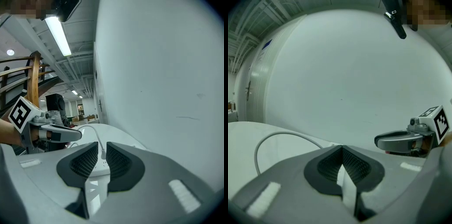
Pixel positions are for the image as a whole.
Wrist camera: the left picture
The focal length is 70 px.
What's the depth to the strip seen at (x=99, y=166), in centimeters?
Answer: 18.8 cm
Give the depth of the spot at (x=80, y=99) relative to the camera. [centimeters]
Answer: 395.7 cm
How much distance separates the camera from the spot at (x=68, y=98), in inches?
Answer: 153.8 in
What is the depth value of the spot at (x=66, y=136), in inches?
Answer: 5.0 in
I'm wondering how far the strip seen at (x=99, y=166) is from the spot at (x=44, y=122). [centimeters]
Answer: 22.1 cm
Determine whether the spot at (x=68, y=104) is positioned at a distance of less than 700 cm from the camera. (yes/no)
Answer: yes
